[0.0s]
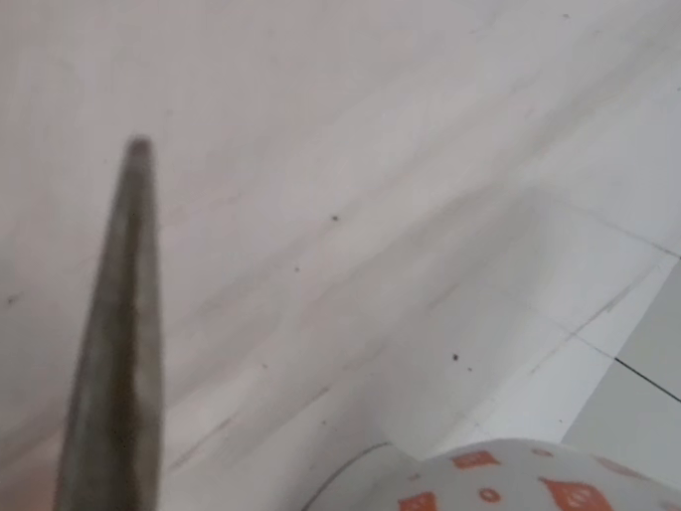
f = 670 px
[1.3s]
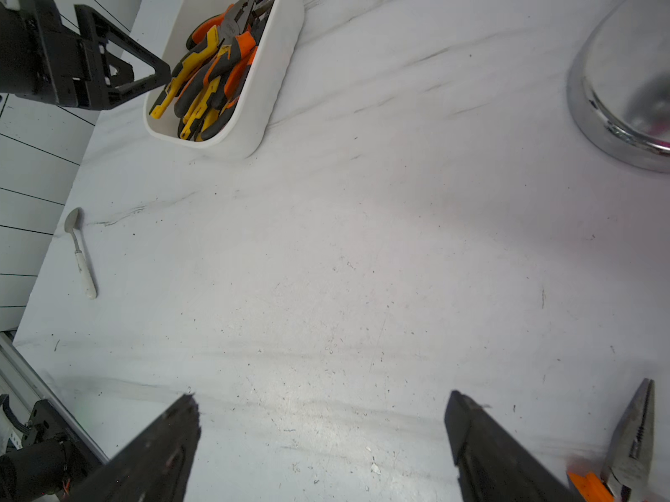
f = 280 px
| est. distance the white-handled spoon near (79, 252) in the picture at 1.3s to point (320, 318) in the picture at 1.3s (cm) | 44.2 |
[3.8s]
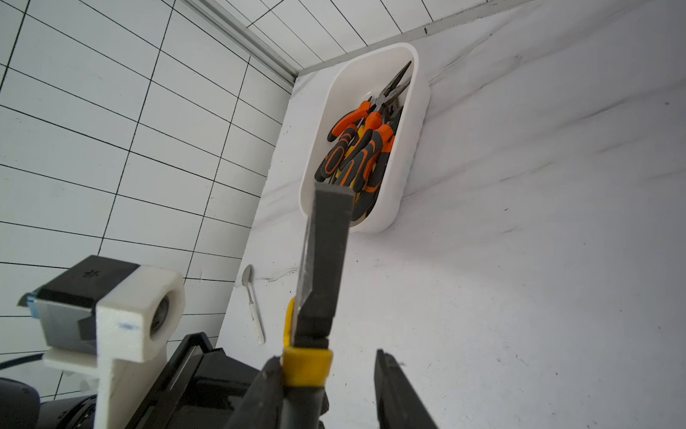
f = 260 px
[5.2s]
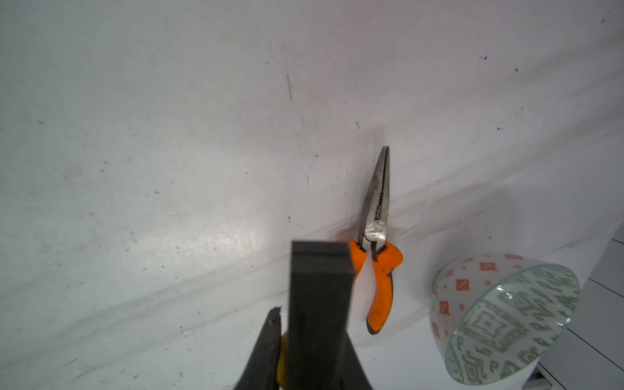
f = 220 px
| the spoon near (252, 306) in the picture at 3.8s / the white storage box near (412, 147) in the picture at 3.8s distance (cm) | 42.5 |
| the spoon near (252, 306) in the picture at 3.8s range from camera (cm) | 53.7 |
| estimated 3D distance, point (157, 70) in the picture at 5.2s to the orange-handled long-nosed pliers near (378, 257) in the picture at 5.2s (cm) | 18.4 |
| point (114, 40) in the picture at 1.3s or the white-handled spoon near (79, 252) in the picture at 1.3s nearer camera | point (114, 40) in the picture at 1.3s |
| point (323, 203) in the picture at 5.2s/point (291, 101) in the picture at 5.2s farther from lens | point (323, 203) in the picture at 5.2s |
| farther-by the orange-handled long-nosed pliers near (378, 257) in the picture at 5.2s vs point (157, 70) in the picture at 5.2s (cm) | 5.0 |
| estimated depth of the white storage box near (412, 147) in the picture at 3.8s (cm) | 36.1 |
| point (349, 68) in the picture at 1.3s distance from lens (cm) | 33.7 |
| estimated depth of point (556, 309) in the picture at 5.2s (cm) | 18.5 |
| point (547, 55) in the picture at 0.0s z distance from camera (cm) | 14.8 |
